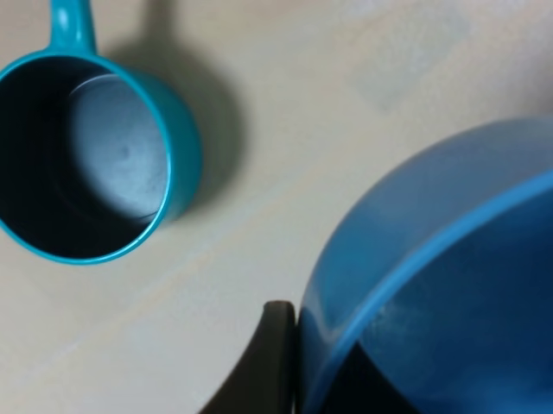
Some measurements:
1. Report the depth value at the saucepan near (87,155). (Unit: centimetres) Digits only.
33.3
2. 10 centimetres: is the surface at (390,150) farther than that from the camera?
Yes.
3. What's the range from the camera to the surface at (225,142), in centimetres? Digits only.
32.3
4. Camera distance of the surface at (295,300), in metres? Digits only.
0.337
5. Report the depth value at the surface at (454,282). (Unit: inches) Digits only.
5.7
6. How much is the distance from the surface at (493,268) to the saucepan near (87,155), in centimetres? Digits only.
26.6
